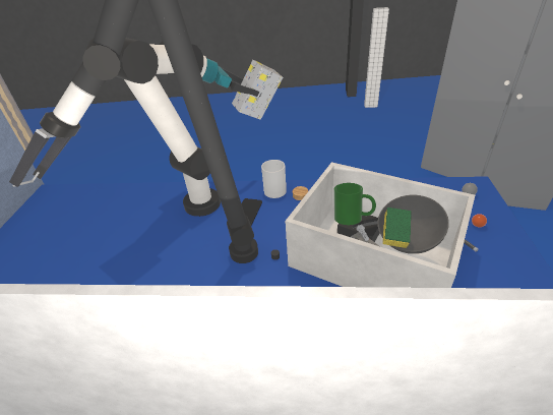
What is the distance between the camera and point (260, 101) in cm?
125.4

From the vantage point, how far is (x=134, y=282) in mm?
1013

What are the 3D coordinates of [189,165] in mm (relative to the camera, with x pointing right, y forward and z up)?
(-260, 1088, 126)

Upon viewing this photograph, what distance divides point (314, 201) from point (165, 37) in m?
0.57

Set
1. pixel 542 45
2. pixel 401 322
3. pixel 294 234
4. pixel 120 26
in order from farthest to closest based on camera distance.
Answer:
pixel 542 45, pixel 294 234, pixel 120 26, pixel 401 322

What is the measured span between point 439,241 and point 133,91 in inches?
32.82

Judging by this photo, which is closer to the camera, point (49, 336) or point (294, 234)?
point (49, 336)

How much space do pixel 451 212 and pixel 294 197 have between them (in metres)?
0.49

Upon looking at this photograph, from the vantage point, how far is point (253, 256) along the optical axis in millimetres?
1037

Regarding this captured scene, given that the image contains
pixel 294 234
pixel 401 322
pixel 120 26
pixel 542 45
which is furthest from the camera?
pixel 542 45

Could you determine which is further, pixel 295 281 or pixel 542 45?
pixel 542 45

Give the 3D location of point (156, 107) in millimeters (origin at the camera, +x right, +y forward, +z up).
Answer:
(-314, 947, 261)

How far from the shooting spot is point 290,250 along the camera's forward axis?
977mm

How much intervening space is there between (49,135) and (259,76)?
69.2 cm

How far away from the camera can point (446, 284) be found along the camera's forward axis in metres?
0.78

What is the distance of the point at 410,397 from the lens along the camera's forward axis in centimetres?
71.3

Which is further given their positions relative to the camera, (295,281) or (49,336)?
(295,281)

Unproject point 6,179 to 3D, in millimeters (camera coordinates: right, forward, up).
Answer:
(-947, 1270, 98)

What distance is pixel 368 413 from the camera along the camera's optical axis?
773 mm

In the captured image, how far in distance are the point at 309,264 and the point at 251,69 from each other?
2.234 ft

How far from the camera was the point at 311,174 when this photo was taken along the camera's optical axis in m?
2.89

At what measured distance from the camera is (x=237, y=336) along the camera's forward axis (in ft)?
2.01

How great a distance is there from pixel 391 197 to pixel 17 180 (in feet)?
3.01
